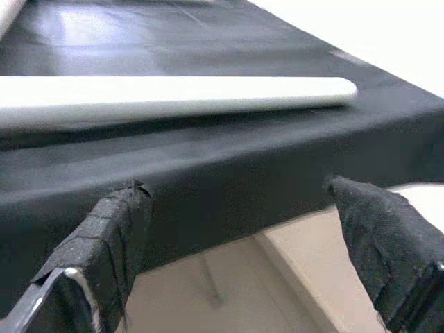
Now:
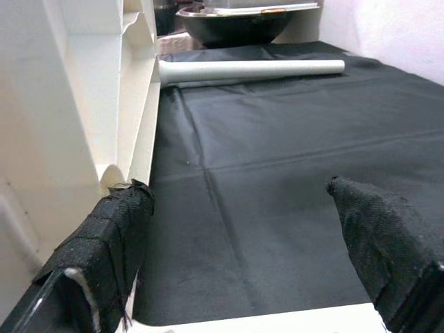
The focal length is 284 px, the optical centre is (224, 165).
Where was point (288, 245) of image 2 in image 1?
hidden
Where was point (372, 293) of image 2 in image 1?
on the gripper
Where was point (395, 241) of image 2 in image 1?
on the gripper
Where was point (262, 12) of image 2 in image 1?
out of view
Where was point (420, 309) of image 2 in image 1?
on the gripper
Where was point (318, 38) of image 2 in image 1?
out of view
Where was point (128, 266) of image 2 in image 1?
on the gripper
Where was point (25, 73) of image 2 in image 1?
out of view
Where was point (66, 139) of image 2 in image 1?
out of view
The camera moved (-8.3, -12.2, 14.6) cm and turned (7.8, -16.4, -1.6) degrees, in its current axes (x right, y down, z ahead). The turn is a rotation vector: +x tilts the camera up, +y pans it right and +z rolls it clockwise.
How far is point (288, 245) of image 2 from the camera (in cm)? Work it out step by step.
Same point in image 1: hidden, so can't triangulate
Estimated depth ≈ 23.6 cm
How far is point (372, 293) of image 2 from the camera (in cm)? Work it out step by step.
Same point in image 1: it moves with the camera, so can't triangulate
Estimated depth ≈ 7.7 cm
